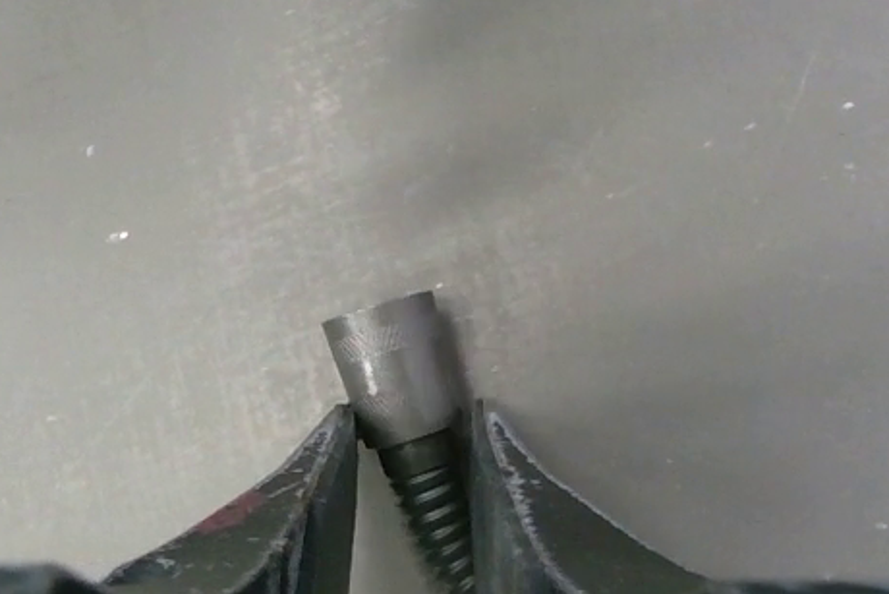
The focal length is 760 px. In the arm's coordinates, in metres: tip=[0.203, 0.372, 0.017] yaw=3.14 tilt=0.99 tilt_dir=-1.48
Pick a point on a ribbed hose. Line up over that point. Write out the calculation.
Ribbed hose: pixel (435, 523)
Where the gripper would land: (415, 428)
Gap right in the image ≈ 0.005 m
Gap up in the image ≈ -0.018 m
Image right, in the arm's axes = (cos(yaw), sin(yaw)) = (cos(3.14), sin(3.14)) = (-1.000, 0.002)
Image up, in the arm's axes = (-sin(yaw), cos(yaw)) = (-0.002, -1.000)
Move = gap right × image right + gap up × image up = 0.005 × (-1.000, 0.002) + (-0.018) × (-0.002, -1.000) = (-0.005, 0.018) m
Target = tip + move = (0.203, 0.372) + (-0.005, 0.018) = (0.198, 0.390) m
Distance to move = √((-0.005)² + 0.018²) = 0.019 m
Lined up before the move (within 0.02 m)? 0.019 < 0.02, so yes
